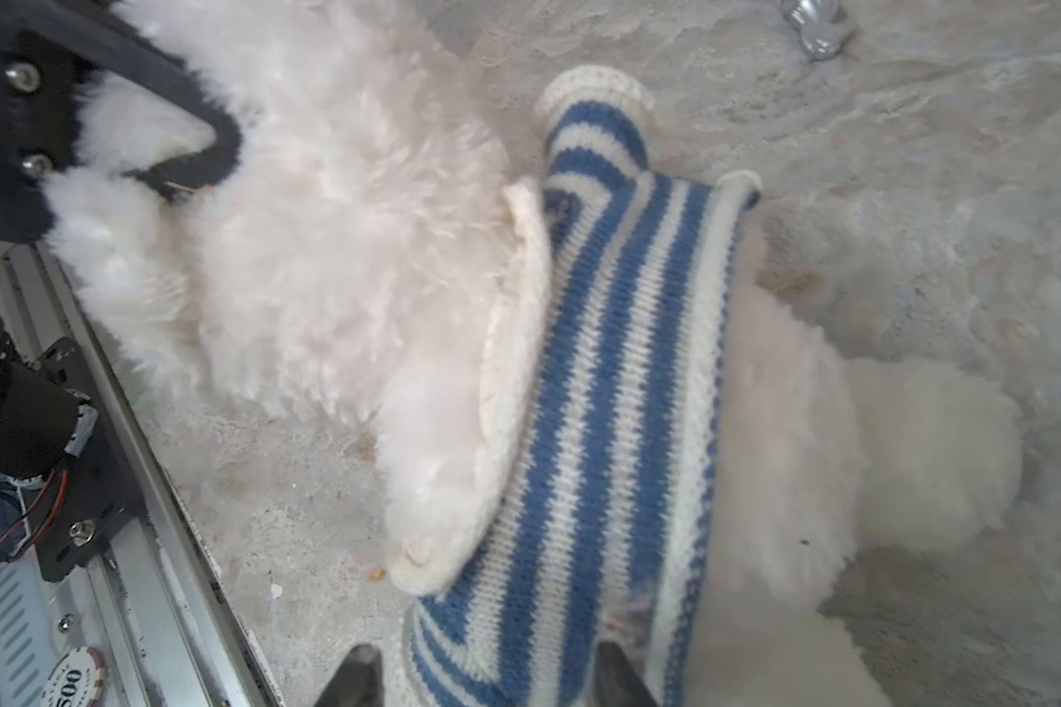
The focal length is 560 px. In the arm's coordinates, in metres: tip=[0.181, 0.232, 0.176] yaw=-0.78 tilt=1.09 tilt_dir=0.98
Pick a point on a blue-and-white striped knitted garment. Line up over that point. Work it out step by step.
Blue-and-white striped knitted garment: pixel (588, 562)
Spot straight below the gripper: (530, 700)
Offset right in the picture: about 0.019 m
Offset up in the picture: about 0.022 m
Picture right, in the arm's axes = (cos(yaw), sin(yaw)) = (cos(-0.78), sin(-0.78)) = (0.711, -0.703)
Picture up, in the arm's axes = (-sin(yaw), cos(yaw)) = (0.703, 0.711)
Move = offset right * picture right + offset up * picture up = 0.019 * (0.711, -0.703) + 0.022 * (0.703, 0.711) = (0.029, 0.002) m
Goal = tip + move = (0.181, 0.232) + (0.029, 0.002) = (0.210, 0.234) m
Length of the move = sqrt(0.029^2 + 0.002^2) = 0.029 m
Lined up before moving (within 0.02 m)? 0.029 >= 0.02, so no
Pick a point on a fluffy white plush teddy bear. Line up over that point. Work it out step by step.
Fluffy white plush teddy bear: pixel (644, 460)
Spot straight below the gripper: (530, 700)
Offset right in the picture: about 0.034 m
Offset up in the picture: about 0.038 m
Picture right, in the arm's axes = (cos(yaw), sin(yaw)) = (cos(-0.78), sin(-0.78)) = (0.711, -0.703)
Picture up, in the arm's axes = (-sin(yaw), cos(yaw)) = (0.703, 0.711)
Move = offset right * picture right + offset up * picture up = 0.034 * (0.711, -0.703) + 0.038 * (0.703, 0.711) = (0.051, 0.003) m
Goal = tip + move = (0.181, 0.232) + (0.051, 0.003) = (0.232, 0.235) m
Length of the move = sqrt(0.051^2 + 0.003^2) = 0.051 m
Lined up before moving (within 0.02 m)? 0.051 >= 0.02, so no
